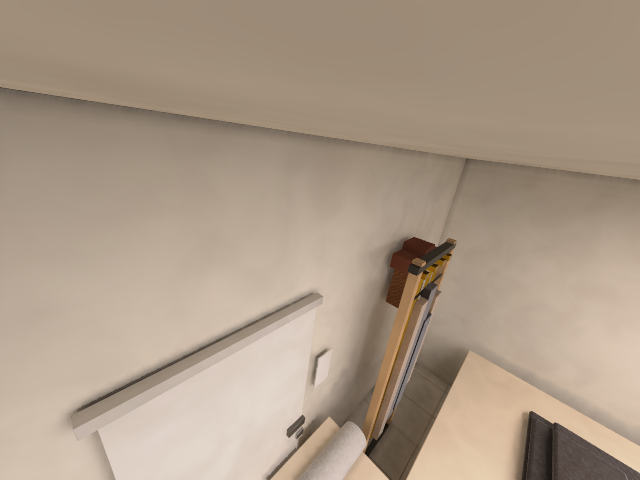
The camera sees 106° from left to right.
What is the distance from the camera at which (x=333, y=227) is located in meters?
1.29

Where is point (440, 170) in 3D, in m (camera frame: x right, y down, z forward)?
(1.082, -0.624, 2.168)

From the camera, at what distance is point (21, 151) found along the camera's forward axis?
1.529ft

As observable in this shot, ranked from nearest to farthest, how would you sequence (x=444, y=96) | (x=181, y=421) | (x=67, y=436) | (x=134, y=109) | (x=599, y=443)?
(x=444, y=96)
(x=134, y=109)
(x=67, y=436)
(x=181, y=421)
(x=599, y=443)

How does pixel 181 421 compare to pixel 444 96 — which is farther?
pixel 181 421

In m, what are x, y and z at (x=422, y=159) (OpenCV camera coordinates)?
(0.768, -0.603, 1.809)

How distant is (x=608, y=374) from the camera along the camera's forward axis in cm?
219.8

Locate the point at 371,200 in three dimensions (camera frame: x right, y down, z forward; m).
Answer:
(0.315, -0.242, 1.478)

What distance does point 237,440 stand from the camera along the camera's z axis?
3.975 ft

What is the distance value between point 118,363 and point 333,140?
110.5cm

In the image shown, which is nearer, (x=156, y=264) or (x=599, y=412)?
(x=156, y=264)

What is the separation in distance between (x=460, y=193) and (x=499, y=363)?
2015mm

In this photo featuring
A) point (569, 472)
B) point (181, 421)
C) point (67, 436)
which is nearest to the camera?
point (67, 436)

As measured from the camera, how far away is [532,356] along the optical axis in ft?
8.41

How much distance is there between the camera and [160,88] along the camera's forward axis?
167mm

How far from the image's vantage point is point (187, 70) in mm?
100

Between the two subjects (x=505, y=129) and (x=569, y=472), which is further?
(x=569, y=472)

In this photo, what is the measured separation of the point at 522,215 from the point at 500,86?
9.984 feet

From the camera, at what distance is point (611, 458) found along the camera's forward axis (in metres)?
1.77

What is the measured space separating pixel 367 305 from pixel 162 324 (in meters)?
1.55

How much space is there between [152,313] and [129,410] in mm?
295

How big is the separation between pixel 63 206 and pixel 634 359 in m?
3.77

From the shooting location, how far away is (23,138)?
462 millimetres
